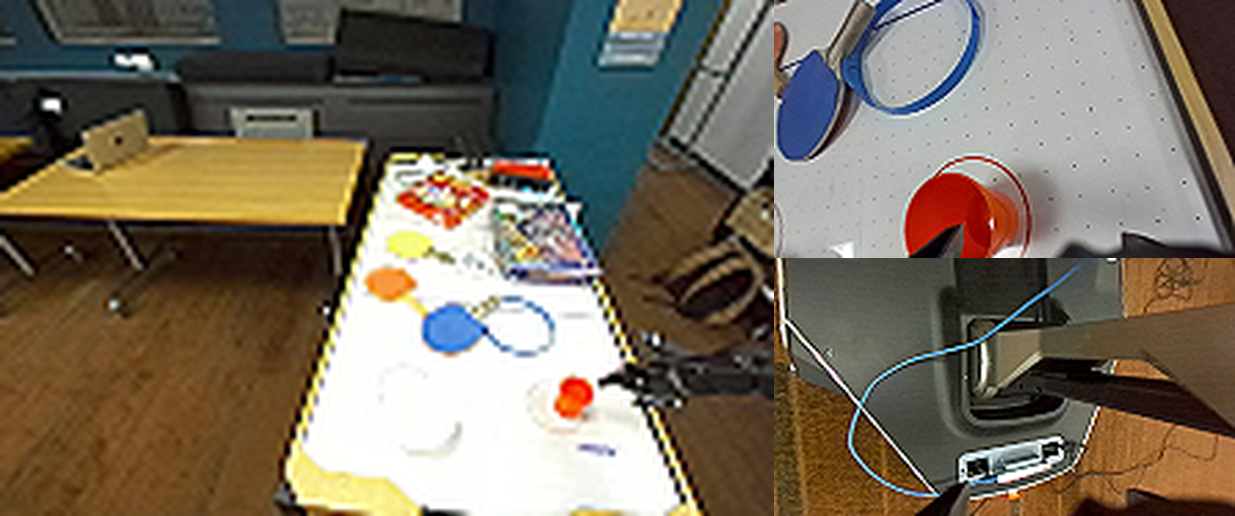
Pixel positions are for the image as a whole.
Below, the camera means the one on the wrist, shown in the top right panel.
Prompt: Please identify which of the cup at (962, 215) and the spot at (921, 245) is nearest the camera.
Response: the spot at (921, 245)

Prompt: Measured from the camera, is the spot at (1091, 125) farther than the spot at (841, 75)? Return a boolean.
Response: false

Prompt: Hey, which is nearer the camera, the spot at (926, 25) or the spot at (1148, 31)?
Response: the spot at (1148, 31)

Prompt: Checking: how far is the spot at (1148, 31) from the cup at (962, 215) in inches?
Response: 9.6in

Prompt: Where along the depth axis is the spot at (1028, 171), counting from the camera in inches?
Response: 9.4in

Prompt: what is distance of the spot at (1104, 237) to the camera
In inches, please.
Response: 7.9in

